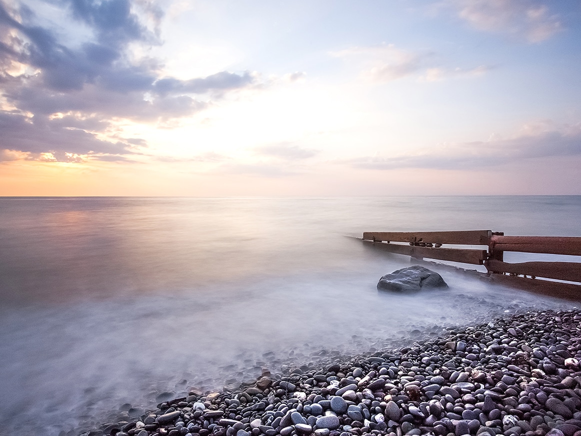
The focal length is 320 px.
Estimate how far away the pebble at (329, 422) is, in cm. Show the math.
Edge pixels: (316, 421), (339, 423)
Real size ≈ 18.7 cm
Size in the image = √((339 − 316)² + (423 − 421)²) = 23 px
Depth = focal length × real size ÷ size in the image = 320 × 18.7 ÷ 23 = 260.2 cm
